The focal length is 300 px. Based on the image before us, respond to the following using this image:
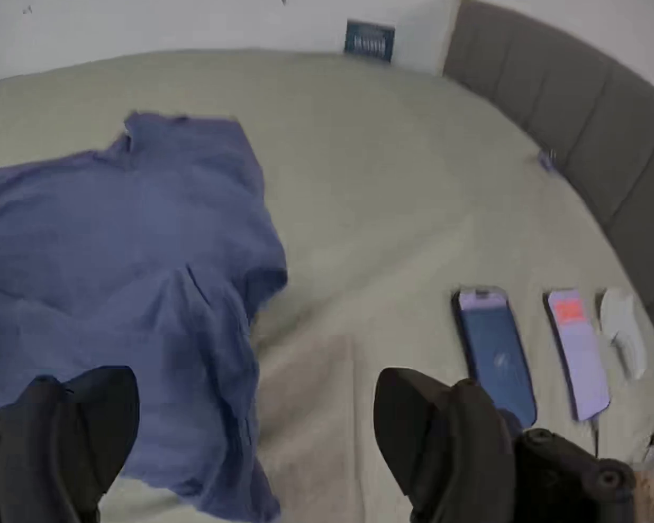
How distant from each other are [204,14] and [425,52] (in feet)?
2.607

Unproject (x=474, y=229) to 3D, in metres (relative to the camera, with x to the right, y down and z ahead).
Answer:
(0.190, -0.037, 0.359)

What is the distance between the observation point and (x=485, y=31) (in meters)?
0.635

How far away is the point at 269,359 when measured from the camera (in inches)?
8.71

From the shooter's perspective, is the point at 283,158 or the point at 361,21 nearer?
the point at 283,158

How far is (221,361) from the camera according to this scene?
198 millimetres

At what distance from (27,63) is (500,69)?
1629 mm

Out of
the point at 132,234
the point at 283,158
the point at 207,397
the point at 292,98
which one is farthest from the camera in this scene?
the point at 292,98

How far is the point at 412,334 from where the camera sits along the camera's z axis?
10.40 inches

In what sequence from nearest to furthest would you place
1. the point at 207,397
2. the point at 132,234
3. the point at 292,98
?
the point at 207,397 < the point at 132,234 < the point at 292,98

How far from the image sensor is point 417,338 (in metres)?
0.263

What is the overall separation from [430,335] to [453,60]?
0.970 meters

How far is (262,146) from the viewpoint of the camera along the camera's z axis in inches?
15.26

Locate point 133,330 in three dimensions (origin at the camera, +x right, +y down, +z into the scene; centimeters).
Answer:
(-14.8, 5.8, 19.8)

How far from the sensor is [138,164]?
0.300 meters

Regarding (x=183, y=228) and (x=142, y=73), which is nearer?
(x=183, y=228)

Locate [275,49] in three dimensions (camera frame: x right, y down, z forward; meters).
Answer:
(-0.140, -0.702, 0.822)

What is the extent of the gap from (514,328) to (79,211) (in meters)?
0.485

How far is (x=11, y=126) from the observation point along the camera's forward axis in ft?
1.104

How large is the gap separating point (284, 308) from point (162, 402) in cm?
12.5

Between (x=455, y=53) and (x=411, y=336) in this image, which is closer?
(x=411, y=336)

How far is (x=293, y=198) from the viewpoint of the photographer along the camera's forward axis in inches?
13.03

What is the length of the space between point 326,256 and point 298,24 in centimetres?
91.3
